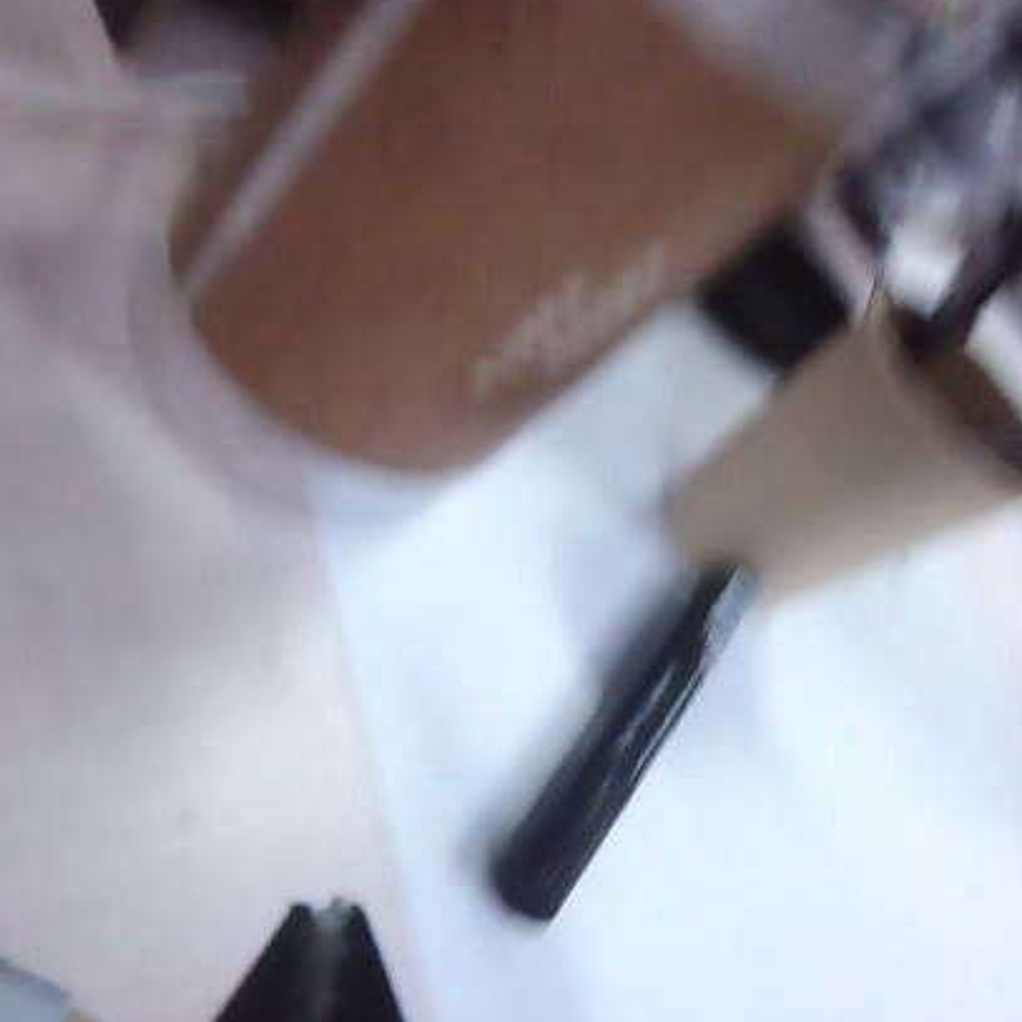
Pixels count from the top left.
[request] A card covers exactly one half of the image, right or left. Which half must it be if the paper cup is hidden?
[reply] right
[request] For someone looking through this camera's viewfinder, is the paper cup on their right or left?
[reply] right
